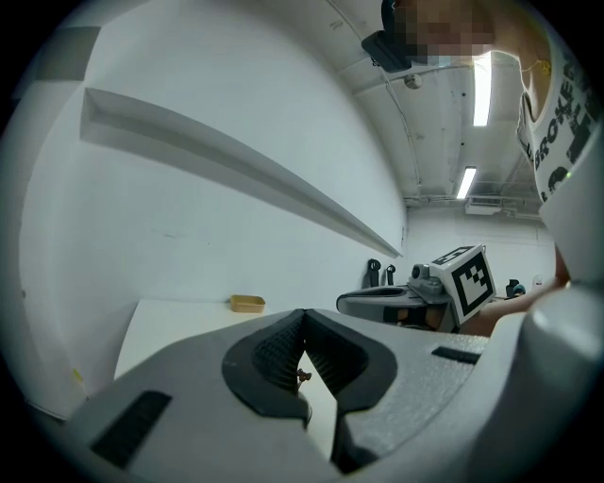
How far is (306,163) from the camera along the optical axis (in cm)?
82.0

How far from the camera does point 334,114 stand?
40.67 inches

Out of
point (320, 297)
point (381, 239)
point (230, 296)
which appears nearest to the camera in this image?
point (230, 296)

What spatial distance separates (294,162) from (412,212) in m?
4.825

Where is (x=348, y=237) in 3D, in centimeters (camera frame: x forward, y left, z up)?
(153.3, -51.0, 4.0)

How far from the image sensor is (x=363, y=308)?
6.18 inches

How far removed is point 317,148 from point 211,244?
2.944 feet

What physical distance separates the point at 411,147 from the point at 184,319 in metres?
3.486

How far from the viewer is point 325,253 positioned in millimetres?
1242

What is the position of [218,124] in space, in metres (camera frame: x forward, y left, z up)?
(0.437, 0.346, 0.482)

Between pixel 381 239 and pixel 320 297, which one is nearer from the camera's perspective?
pixel 320 297

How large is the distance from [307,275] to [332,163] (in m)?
0.910

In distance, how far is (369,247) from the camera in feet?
6.587

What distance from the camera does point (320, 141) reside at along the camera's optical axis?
2.978 feet

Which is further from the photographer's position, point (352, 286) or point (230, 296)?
point (352, 286)

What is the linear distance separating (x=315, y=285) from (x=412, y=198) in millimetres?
4143

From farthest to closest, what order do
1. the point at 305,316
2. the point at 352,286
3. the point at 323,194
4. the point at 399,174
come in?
the point at 399,174, the point at 352,286, the point at 323,194, the point at 305,316

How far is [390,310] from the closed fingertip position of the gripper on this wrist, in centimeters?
9.6

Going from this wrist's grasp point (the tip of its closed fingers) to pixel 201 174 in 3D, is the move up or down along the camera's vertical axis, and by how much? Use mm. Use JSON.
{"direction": "up", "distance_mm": 358}

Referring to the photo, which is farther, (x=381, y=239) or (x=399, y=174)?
(x=399, y=174)

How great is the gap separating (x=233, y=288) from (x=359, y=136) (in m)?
1.944

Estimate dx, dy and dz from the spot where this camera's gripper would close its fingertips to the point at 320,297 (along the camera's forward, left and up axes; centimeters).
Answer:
(114.3, -15.6, -47.1)

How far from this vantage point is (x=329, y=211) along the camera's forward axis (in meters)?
1.246

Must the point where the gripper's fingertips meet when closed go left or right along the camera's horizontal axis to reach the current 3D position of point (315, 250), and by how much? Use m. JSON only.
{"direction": "right", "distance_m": 0.098}

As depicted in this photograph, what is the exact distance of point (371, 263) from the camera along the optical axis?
212.6cm

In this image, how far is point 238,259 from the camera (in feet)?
2.327

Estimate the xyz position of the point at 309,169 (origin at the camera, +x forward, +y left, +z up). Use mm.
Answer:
(840, -41, 452)
